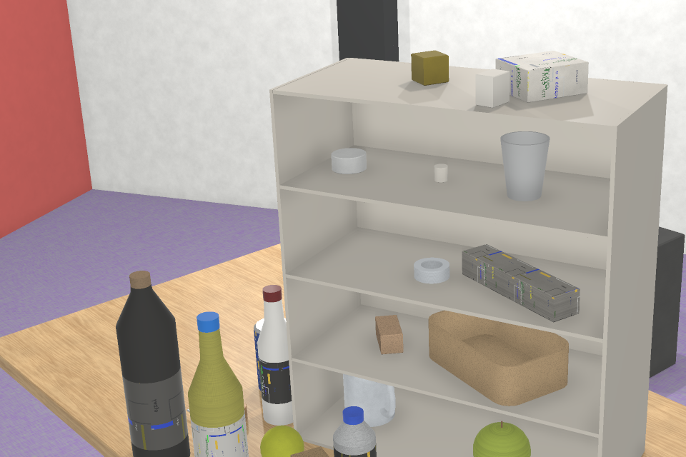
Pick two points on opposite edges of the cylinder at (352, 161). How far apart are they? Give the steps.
Physical span ≈ 5.1 cm
Edge pixels: (331, 161), (366, 161)
Apparent span = 366 − 331 = 35 px
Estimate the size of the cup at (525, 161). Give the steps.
Physical span ≈ 9.8 cm
Edge pixels: (525, 131), (525, 201)
Apparent span = 201 − 131 = 70 px
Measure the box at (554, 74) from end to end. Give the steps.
Physical span ≈ 10.2 cm
Edge pixels: (509, 81), (588, 69)
Apparent span = √((588 − 509)² + (81 − 69)²) = 80 px
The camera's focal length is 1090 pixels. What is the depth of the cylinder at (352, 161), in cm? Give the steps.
Depth = focal length × physical span ÷ apparent span = 1090 × 5.1 ÷ 35 = 158.8 cm
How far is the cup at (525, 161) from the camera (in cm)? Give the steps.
Depth = focal length × physical span ÷ apparent span = 1090 × 9.8 ÷ 70 = 152.6 cm
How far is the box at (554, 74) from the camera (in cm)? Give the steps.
Depth = focal length × physical span ÷ apparent span = 1090 × 10.2 ÷ 80 = 139.0 cm
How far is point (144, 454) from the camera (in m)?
1.662
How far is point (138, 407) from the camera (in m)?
1.632
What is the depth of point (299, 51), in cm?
475.9
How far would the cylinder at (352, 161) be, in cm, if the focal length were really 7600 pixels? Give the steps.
Depth = focal length × physical span ÷ apparent span = 7600 × 5.1 ÷ 35 = 1107.4 cm
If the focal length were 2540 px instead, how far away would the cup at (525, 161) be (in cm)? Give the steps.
Depth = focal length × physical span ÷ apparent span = 2540 × 9.8 ÷ 70 = 355.6 cm
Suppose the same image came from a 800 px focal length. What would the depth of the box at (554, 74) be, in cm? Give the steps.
Depth = focal length × physical span ÷ apparent span = 800 × 10.2 ÷ 80 = 102.0 cm
